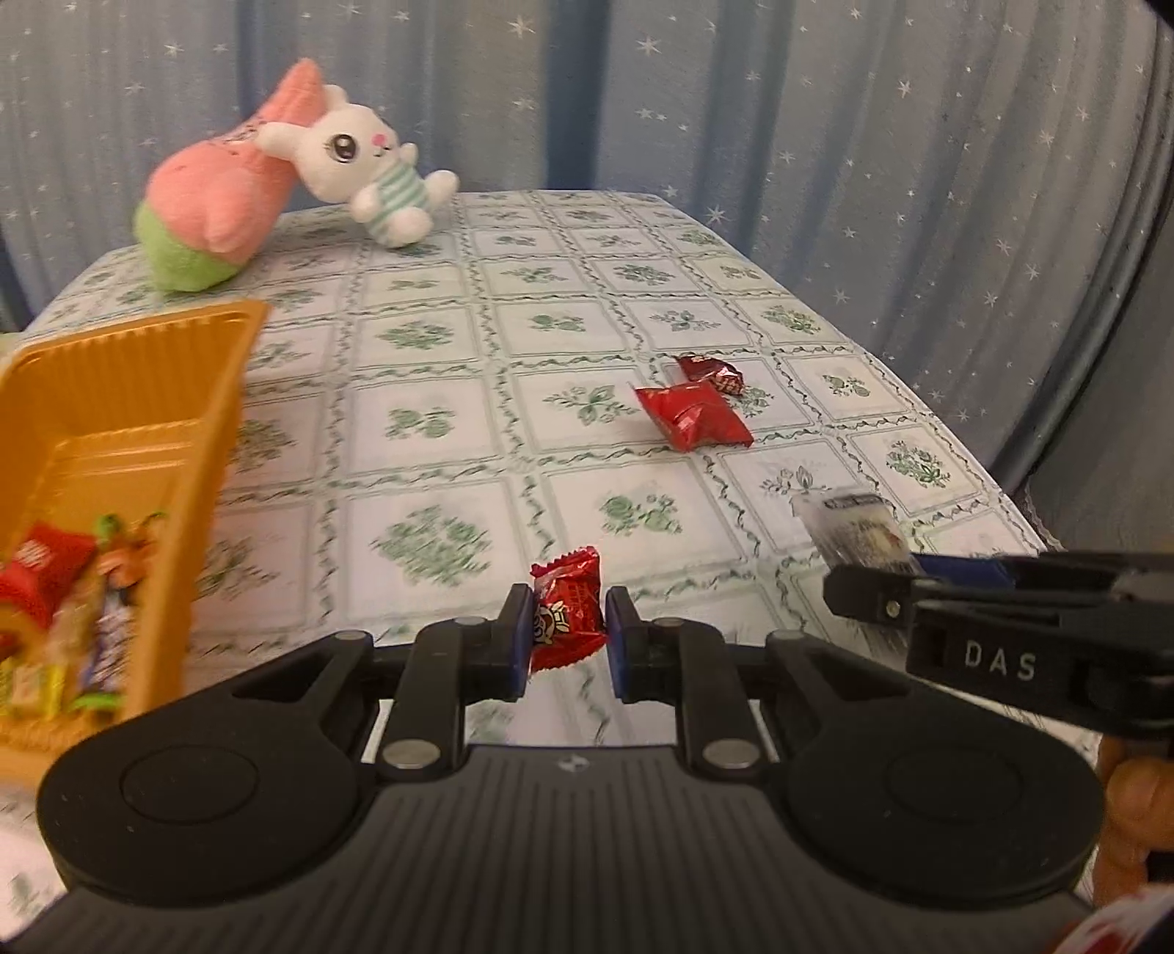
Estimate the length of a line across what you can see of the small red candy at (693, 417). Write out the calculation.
Physical size ≈ 3.6 cm
Endpoints: (690, 382), (697, 446)
Apparent size = √((697 − 690)² + (446 − 382)²) = 64 px
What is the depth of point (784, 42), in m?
0.57
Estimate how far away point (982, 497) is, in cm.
29.3
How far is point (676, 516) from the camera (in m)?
0.26
